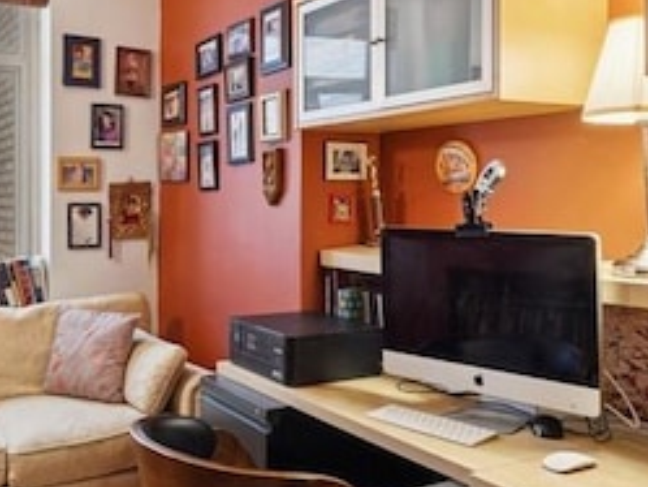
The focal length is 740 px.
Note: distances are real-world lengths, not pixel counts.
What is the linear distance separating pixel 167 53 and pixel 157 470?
2.45m

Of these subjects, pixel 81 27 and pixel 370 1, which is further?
pixel 81 27

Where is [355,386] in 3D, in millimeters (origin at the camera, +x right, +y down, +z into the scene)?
(68, 408, 2252)

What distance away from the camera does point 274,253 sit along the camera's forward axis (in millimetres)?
2840

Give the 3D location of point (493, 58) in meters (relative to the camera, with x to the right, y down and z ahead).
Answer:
(0.39, -0.46, 1.88)

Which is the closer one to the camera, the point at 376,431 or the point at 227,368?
the point at 376,431

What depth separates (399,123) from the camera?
250cm

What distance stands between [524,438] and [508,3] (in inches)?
39.9

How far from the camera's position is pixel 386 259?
2.12 m

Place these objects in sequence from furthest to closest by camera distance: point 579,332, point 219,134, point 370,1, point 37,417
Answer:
point 219,134, point 37,417, point 370,1, point 579,332

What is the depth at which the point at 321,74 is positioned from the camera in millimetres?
2460

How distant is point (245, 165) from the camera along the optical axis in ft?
9.78

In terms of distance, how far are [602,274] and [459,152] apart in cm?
77

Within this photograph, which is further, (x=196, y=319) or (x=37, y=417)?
(x=196, y=319)

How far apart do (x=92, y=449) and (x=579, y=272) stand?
1694mm

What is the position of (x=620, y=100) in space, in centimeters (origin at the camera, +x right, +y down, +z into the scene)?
(61, -31, 172)

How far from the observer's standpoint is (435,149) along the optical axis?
8.45 feet

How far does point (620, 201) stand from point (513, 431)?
66 cm

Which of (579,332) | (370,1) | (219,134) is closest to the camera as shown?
(579,332)

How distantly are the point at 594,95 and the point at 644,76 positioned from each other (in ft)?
0.37

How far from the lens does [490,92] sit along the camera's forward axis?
1.90 meters

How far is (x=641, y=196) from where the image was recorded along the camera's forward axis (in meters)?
2.03

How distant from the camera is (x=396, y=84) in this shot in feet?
7.10
